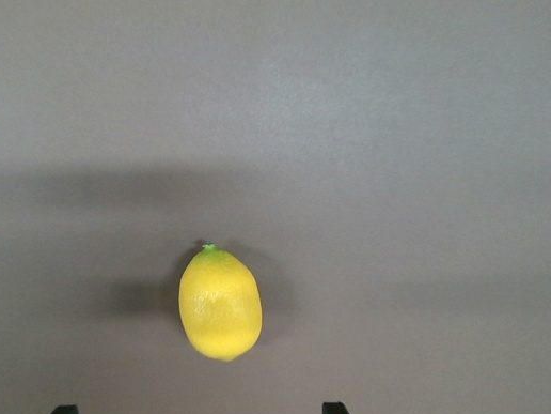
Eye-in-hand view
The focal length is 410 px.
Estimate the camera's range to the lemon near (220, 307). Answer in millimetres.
303 millimetres, roughly.
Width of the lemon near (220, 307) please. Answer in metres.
0.062 metres wide.
